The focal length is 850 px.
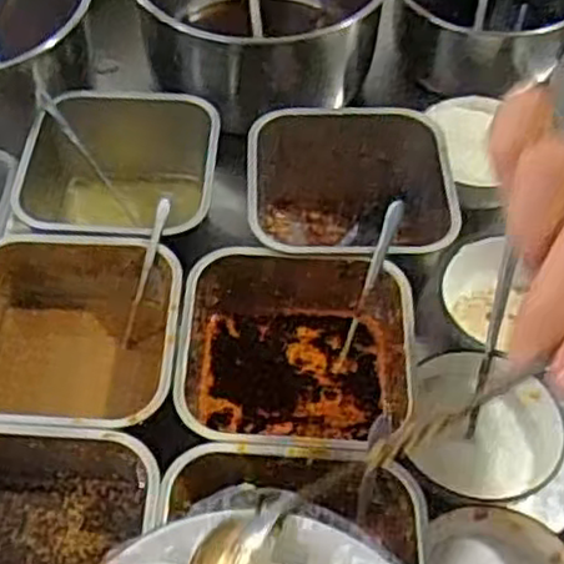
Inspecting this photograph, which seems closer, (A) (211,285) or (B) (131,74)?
(A) (211,285)

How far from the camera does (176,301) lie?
60.4 cm

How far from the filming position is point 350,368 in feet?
2.11

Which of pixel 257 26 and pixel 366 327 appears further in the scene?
pixel 257 26

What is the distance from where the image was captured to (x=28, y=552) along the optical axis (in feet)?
1.78

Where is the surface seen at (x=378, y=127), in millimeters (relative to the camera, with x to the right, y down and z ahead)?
(83, -134, 746)

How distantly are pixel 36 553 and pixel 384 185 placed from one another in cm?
44.1

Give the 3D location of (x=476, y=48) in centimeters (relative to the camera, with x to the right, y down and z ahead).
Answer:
(18.7, -22.8, 84.6)

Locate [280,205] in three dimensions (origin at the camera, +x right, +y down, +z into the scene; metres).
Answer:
(-0.002, -0.071, 0.785)

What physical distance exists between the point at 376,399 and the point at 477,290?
0.511 feet

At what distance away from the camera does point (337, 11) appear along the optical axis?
3.195ft

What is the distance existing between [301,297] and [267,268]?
40 mm

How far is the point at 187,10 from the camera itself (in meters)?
0.94

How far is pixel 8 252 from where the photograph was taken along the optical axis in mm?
633

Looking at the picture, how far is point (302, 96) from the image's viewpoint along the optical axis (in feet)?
2.77

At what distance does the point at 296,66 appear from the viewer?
78.6 cm

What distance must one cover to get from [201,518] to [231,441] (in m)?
0.12

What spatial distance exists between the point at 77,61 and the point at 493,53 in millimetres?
432

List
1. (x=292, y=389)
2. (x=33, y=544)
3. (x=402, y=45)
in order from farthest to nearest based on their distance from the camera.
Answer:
(x=402, y=45) > (x=292, y=389) > (x=33, y=544)

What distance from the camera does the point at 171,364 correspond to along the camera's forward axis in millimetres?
569

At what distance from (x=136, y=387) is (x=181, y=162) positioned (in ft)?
0.80

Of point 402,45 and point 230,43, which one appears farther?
point 402,45

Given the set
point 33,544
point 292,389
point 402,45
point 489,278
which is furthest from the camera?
point 402,45
